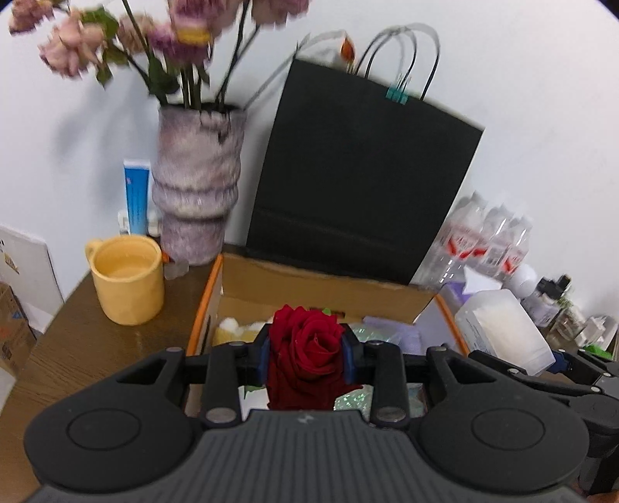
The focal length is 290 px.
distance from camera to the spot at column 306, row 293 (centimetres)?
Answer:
About 40.1 centimetres.
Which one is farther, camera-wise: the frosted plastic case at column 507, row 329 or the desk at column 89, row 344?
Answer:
The desk, by depth.
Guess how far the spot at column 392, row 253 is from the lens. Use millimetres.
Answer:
About 399 millimetres from the camera.
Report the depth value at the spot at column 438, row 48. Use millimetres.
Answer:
Its depth is about 328 millimetres.
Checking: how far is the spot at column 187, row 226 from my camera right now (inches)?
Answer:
It's about 15.5 inches away.
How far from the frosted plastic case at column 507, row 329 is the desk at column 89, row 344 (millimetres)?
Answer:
425 millimetres or so.
